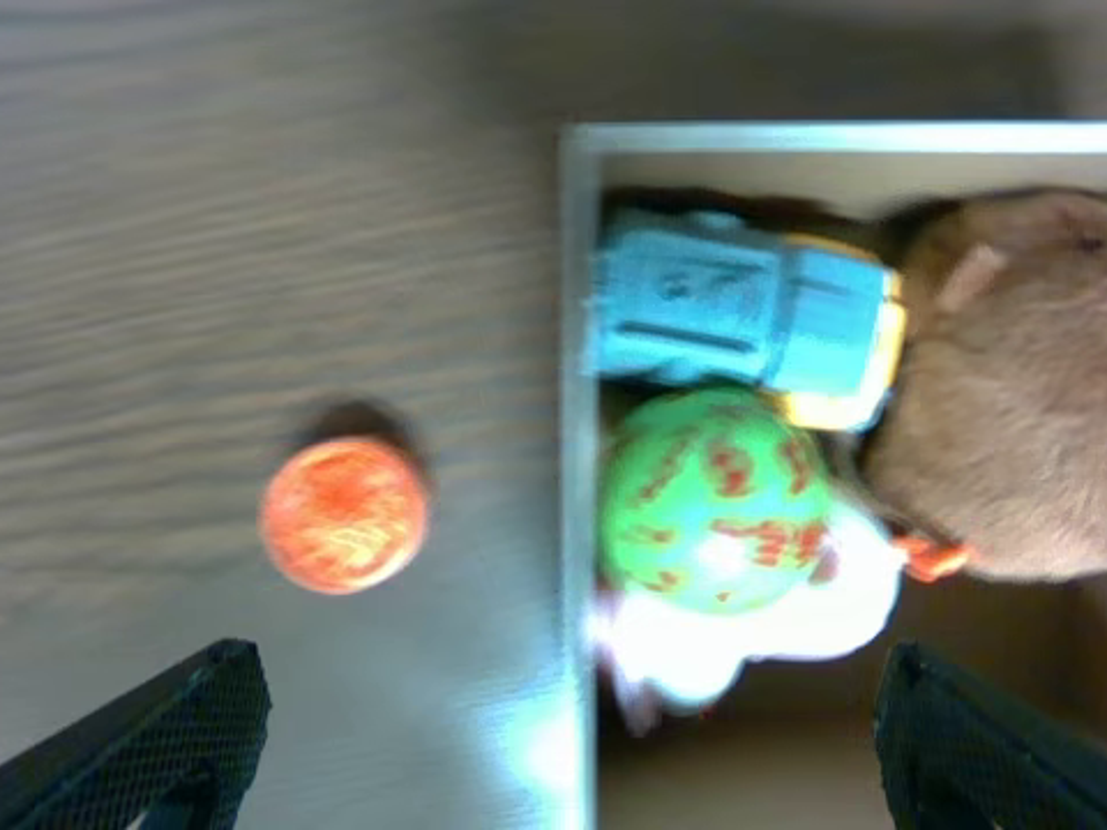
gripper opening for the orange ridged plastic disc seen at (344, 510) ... 0.057 metres
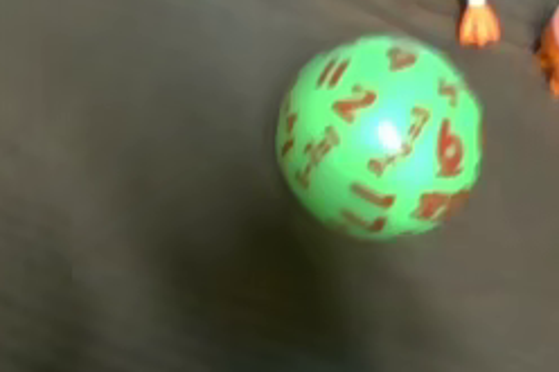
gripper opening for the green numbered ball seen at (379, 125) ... 0.061 metres
